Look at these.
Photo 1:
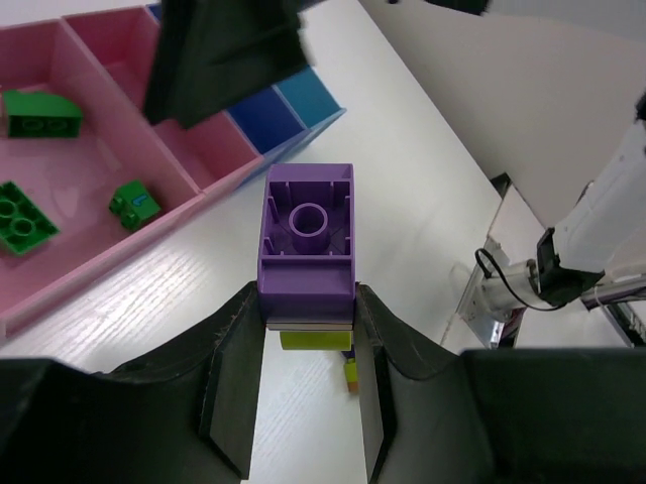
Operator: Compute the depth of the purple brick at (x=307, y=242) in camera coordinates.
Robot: 13.8 cm from the camera.
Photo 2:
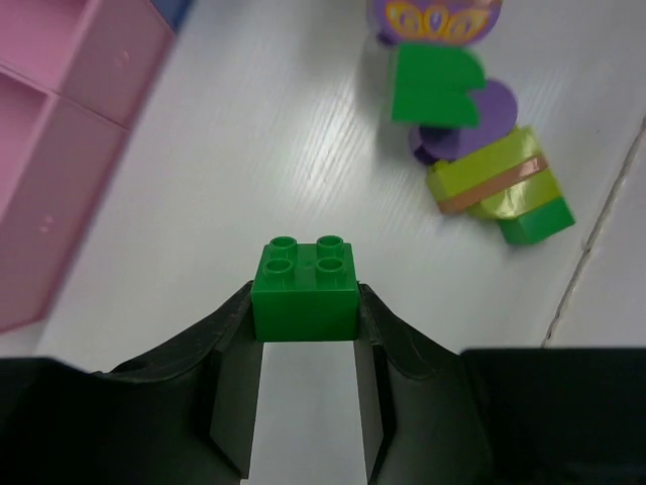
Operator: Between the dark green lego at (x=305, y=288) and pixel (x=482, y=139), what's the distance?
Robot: Around 17.4 cm.
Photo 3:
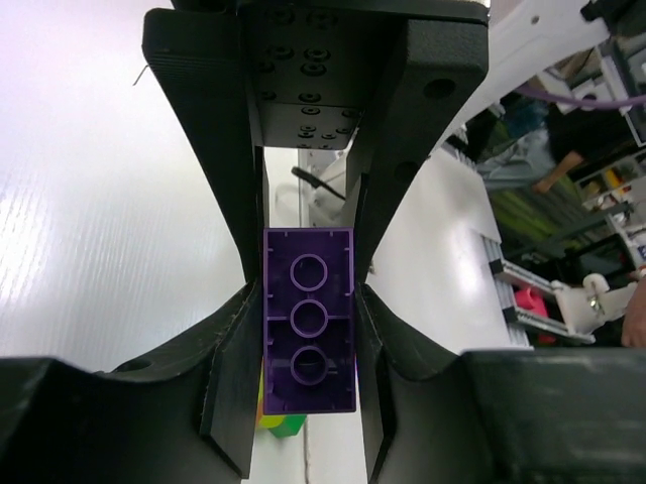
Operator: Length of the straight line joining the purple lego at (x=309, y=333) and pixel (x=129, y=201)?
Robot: 30.5 cm
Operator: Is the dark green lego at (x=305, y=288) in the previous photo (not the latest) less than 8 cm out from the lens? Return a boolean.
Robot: false
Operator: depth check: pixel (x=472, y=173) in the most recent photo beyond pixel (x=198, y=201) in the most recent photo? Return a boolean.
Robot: true
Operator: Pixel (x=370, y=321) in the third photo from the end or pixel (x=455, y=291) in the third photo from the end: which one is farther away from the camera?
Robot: pixel (x=455, y=291) in the third photo from the end
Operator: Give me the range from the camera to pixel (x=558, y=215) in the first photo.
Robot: It's 81.7 cm away.
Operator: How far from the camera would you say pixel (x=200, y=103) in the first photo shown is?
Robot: About 20.9 cm from the camera.
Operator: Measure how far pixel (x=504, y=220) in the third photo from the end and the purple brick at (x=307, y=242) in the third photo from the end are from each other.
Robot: ~70.7 cm
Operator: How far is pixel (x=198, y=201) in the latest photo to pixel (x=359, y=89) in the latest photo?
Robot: I'd say 33.0 cm.
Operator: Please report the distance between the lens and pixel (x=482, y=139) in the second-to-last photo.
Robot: Looks like 23.9 cm.
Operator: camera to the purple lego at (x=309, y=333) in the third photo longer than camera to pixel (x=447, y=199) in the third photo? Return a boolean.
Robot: false
